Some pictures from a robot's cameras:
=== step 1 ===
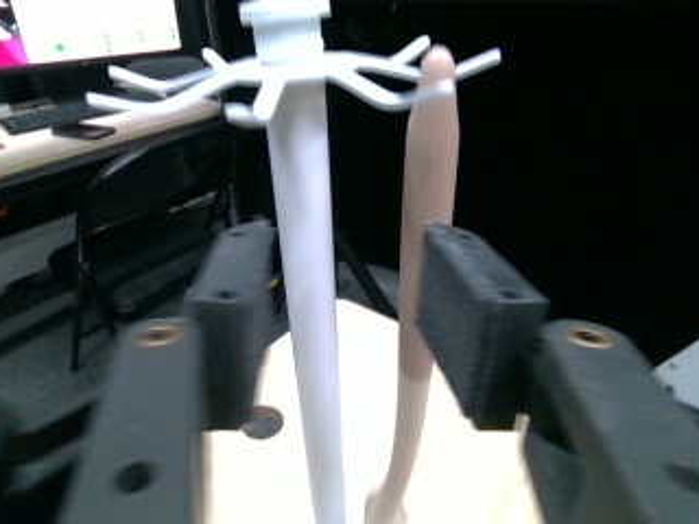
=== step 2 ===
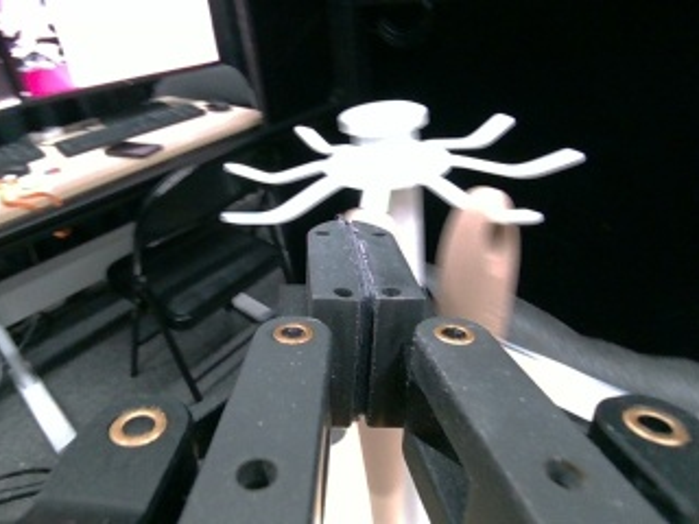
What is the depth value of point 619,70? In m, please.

1.07

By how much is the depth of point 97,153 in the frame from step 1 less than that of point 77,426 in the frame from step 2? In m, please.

0.38

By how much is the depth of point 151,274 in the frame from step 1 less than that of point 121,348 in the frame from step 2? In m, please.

0.52

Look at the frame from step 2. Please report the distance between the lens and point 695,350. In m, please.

1.30

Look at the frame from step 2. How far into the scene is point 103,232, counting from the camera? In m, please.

1.64

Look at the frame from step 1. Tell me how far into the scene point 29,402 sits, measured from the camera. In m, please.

1.35

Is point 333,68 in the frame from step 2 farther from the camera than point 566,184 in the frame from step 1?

Yes.

